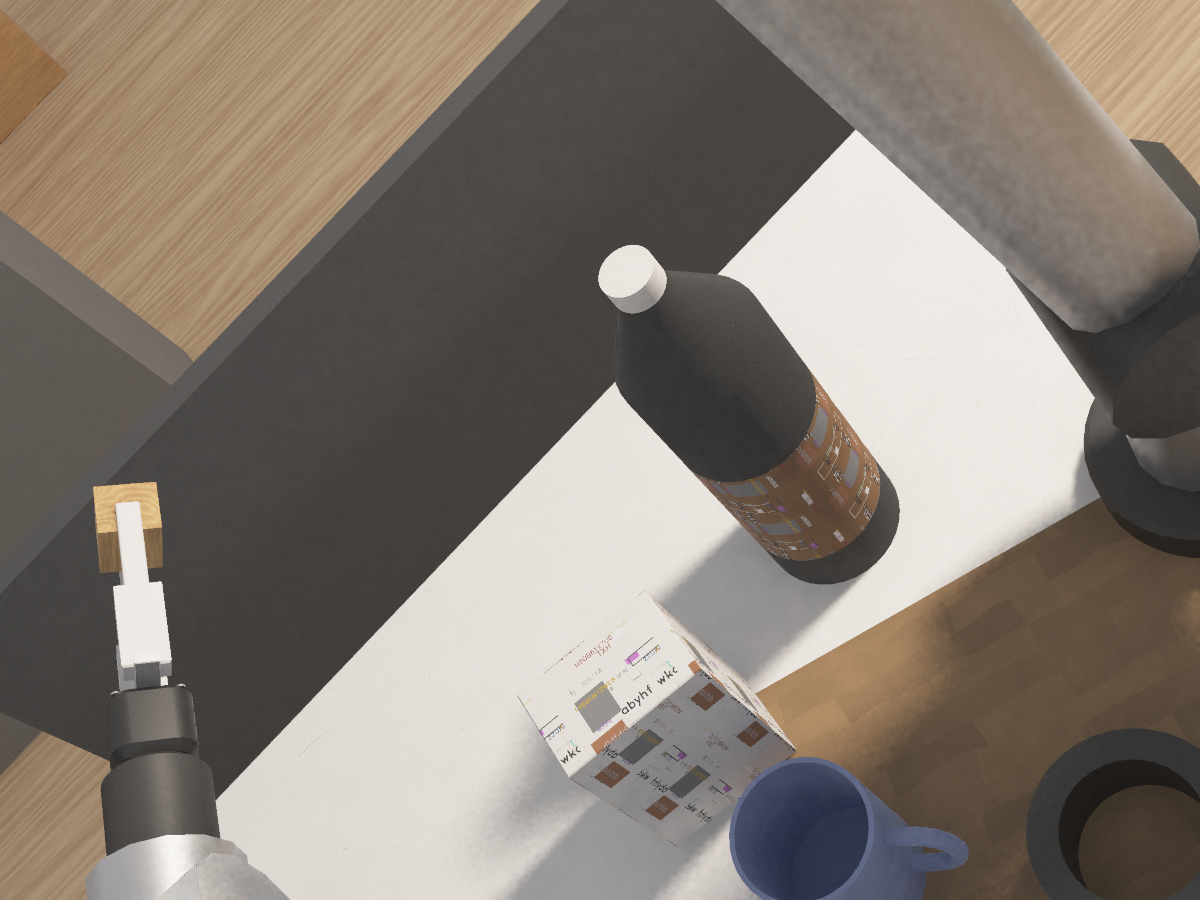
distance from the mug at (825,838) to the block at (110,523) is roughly 17.4 inches
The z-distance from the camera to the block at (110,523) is 38.2 inches.
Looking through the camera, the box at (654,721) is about 38.6 inches away.
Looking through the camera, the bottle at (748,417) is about 37.4 inches away.
